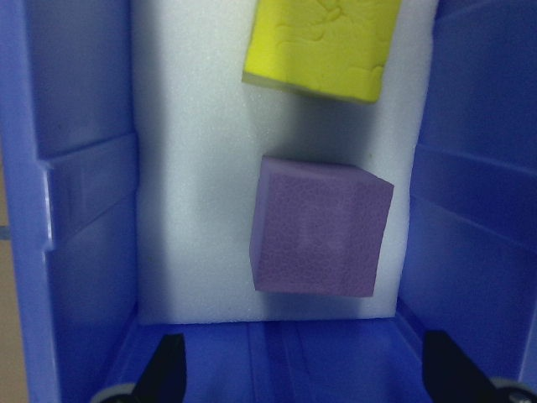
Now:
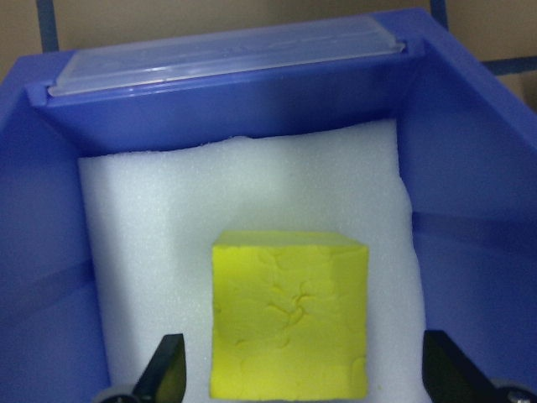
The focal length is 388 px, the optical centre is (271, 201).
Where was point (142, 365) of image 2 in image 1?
[163, 73]
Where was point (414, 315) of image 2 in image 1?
[408, 83]
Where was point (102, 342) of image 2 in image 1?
[129, 44]
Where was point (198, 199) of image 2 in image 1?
out of view
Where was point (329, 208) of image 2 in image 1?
out of view
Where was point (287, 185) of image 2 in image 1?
out of view
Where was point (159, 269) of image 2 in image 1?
out of view
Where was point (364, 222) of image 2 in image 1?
out of view
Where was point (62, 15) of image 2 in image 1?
out of view
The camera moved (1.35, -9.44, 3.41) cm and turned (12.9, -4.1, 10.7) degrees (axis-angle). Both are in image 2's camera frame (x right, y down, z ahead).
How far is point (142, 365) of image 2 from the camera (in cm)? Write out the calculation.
In image 1: (163, 73)
Lens distortion: small
Corrected for the turn = (163, 73) rotated by (-12.9, 4.1, -10.7) degrees = (183, 184)
Parallax in y = 184 − 365 = -181 px
Pixels from centre = 184 − 201 = -17 px
Depth = (focal length × move down − pixels from centre × move ahead) ÷ parallax = (388 × (-9.44) − (-17) × 3.41) ÷ (-181) = (-3662.72 − (-57.97)) ÷ (-181) = -3604.75 ÷ (-181) = 19.9 cm
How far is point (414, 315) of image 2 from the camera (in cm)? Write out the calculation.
In image 1: (408, 83)
Lens distortion: small
Corrected for the turn = (408, 83) rotated by (-12.9, 4.1, -10.7) degrees = (416, 147)
Parallax in y = 147 − 315 = -168 px
Pixels from centre = 147 − 201 = -54 px
Depth = (focal length × move down − pixels from centre × move ahead) ÷ parallax = (388 × (-9.44) − (-54) × 3.41) ÷ (-168) = (-3662.72 − (-184.14)) ÷ (-168) = -3478.58 ÷ (-168) = 20.7 cm
